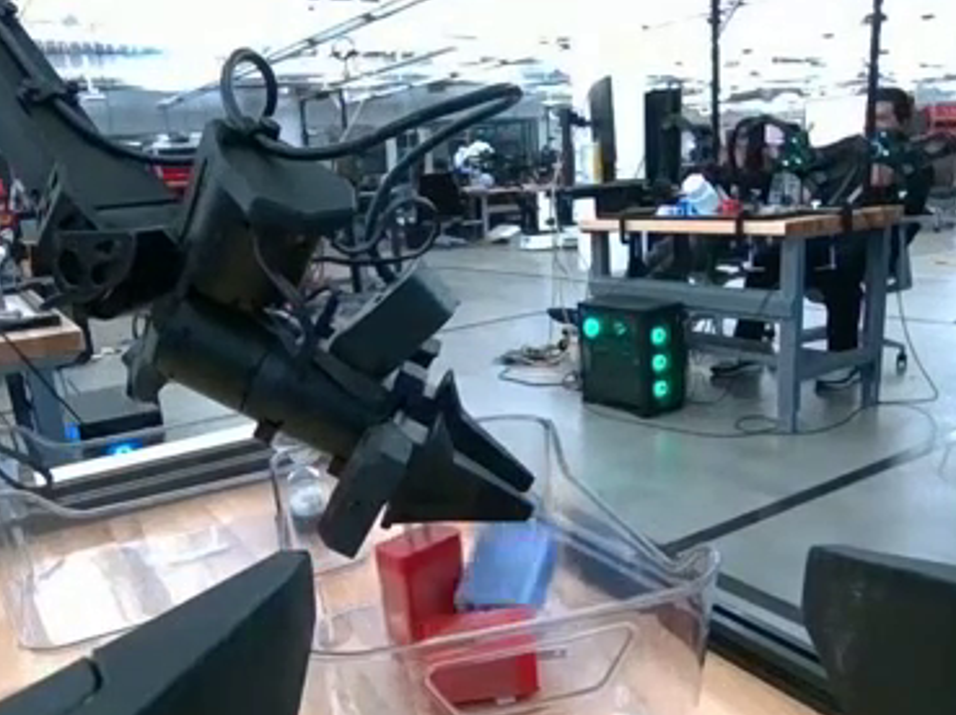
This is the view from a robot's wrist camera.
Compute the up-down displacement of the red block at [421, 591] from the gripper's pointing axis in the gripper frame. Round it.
7 inches down.

